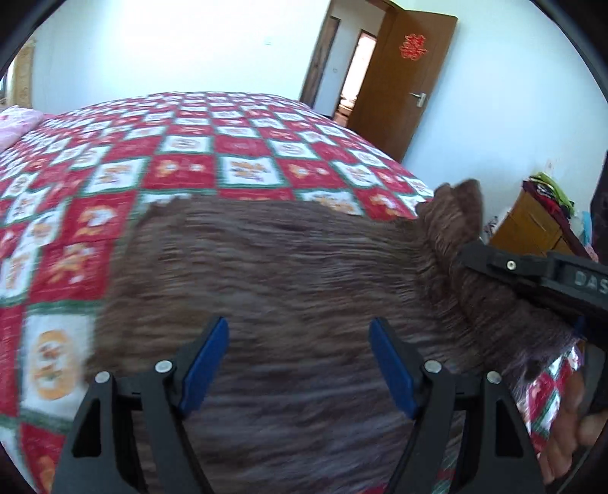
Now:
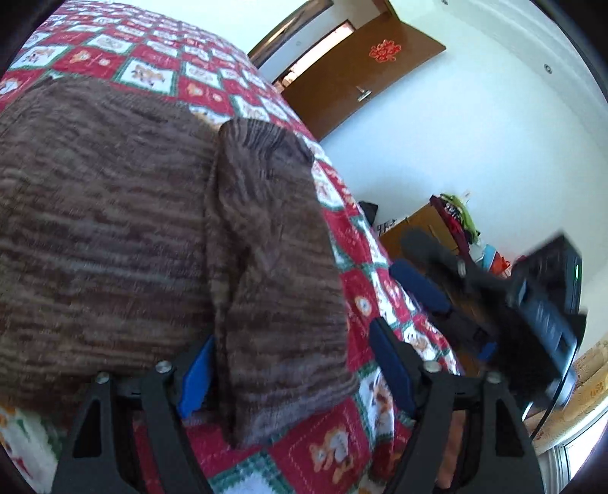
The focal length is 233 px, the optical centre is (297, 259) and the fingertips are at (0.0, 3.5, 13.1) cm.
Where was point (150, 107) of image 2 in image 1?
[287, 217]
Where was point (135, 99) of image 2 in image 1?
[265, 210]
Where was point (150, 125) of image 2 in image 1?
[298, 237]
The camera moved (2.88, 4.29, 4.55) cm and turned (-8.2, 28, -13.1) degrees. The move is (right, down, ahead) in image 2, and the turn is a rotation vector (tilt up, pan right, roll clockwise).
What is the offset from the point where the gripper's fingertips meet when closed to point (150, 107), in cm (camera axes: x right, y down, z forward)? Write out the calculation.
In image 1: (287, 217)
Lens distortion: too large to triangulate
Estimated depth: about 13.9 cm
Right of the camera: about -12.7 cm
Down from the camera: about -13.1 cm
From the fingertips = (right, down, depth) - fingertips = (-12.7, -13.1, 13.9) - (0.0, 3.5, 13.1) = (-12.7, -16.6, 0.8) cm
Between the fingers? no
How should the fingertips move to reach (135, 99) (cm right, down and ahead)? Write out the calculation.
In image 1: (265, 210)
Lens distortion: too large to triangulate
Estimated depth: about 13.0 cm
Right of the camera: about -14.3 cm
Down from the camera: about -14.1 cm
From the fingertips = (right, down, depth) - fingertips = (-14.3, -14.1, 13.0) - (0.0, 3.5, 13.1) = (-14.3, -17.6, -0.1) cm
Between the fingers? no
